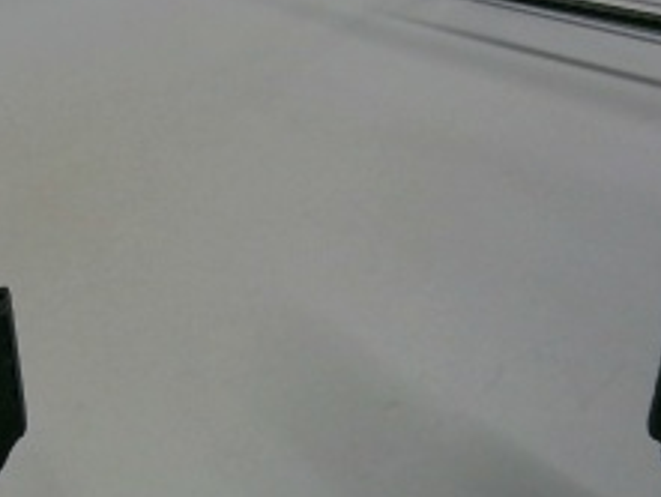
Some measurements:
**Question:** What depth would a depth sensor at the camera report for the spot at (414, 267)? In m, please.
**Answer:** In this image, the depth of the spot at (414, 267) is roughly 0.176 m.

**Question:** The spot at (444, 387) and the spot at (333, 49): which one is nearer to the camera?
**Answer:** Looking at the spot at (444, 387) and the spot at (333, 49), the camera sits closer to the spot at (444, 387).

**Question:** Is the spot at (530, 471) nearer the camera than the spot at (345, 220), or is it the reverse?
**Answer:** In this photo, of the spot at (530, 471) and the spot at (345, 220), the one closer to the camera is the spot at (530, 471).

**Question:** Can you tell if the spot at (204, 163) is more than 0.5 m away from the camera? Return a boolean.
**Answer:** False

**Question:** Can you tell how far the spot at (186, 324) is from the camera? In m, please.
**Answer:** The depth of the spot at (186, 324) is 0.178 m.

